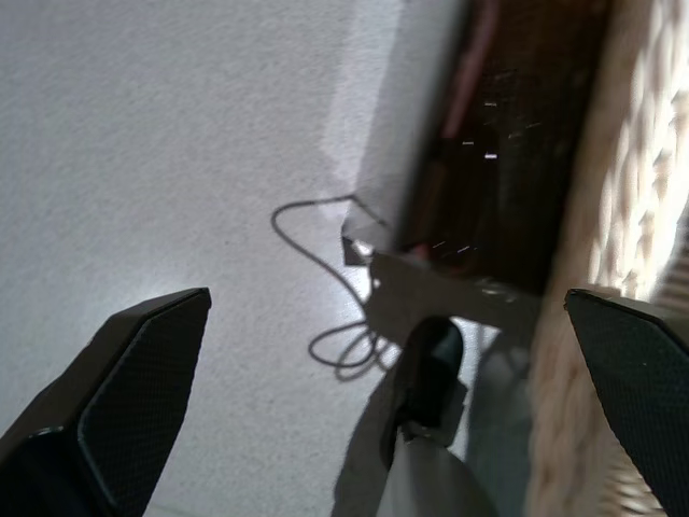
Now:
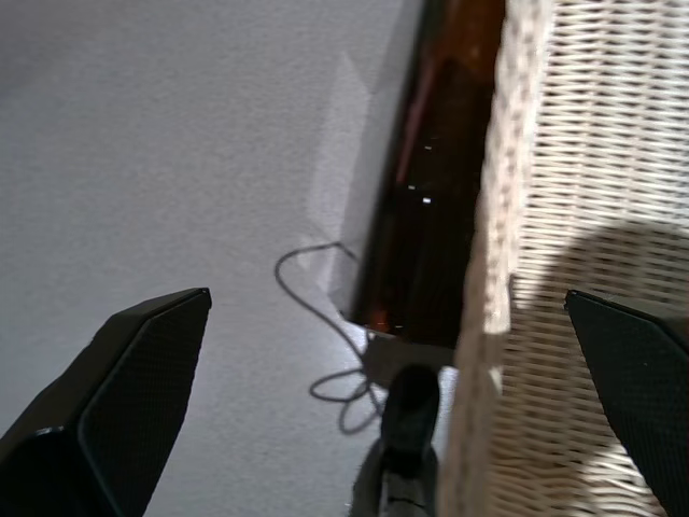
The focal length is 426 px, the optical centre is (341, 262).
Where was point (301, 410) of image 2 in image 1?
[310, 359]
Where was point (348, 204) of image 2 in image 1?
[370, 134]
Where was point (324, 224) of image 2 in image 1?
[342, 157]
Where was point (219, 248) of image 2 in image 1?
[223, 180]
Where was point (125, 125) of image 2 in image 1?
[117, 33]
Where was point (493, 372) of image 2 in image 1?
hidden
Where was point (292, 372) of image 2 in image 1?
[301, 318]
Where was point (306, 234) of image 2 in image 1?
[321, 167]
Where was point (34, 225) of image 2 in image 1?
[19, 148]
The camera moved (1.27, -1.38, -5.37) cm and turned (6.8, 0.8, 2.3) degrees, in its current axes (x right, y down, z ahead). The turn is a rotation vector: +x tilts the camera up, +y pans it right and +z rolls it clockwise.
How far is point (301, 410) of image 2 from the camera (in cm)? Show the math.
In image 1: (310, 359)
Lens distortion: small
With the camera's turn undone = (310, 359) rotated by (-6.8, -0.8, -2.3) degrees = (308, 415)
Disparity in x = 308 - 301 = 7 px, too small to triangulate
Depth ~ 54.7 cm
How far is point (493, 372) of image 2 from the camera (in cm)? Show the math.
In image 1: hidden, so can't triangulate
Depth ~ 15.4 cm
